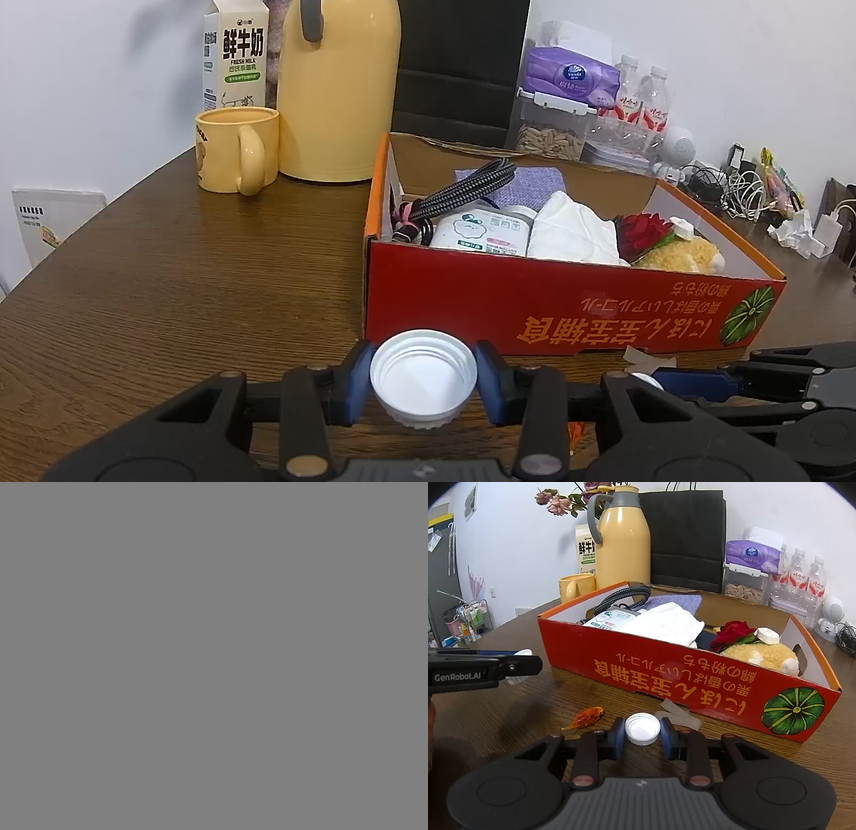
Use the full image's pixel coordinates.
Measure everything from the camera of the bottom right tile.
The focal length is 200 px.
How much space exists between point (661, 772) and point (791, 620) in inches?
12.39

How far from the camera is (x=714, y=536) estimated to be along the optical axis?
375 mm

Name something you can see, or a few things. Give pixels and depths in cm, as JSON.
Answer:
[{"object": "plush toy", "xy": [762, 653], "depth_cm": 17.9}, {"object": "orange wrapper", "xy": [587, 717], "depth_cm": 17.1}]

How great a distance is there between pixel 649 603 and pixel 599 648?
0.426 feet

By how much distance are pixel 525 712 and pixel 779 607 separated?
0.538 m

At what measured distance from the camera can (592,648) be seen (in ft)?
0.632

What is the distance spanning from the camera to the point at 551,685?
221 mm

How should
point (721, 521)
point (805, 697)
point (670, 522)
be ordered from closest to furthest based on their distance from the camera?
point (805, 697)
point (721, 521)
point (670, 522)

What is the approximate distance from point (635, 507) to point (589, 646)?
38.7 cm

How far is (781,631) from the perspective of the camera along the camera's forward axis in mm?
291

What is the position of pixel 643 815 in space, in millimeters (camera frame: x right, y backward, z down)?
(0, -42, 36)

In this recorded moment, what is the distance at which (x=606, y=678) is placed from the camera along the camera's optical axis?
0.213 metres

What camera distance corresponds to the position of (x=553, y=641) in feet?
0.715

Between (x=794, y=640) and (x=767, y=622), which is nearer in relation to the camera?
(x=794, y=640)

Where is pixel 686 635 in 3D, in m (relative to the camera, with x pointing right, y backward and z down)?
(0.048, -0.210, -0.044)

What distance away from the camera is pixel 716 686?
0.512 feet

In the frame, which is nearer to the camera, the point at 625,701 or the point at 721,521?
the point at 625,701

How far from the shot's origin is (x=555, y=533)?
0.678 metres
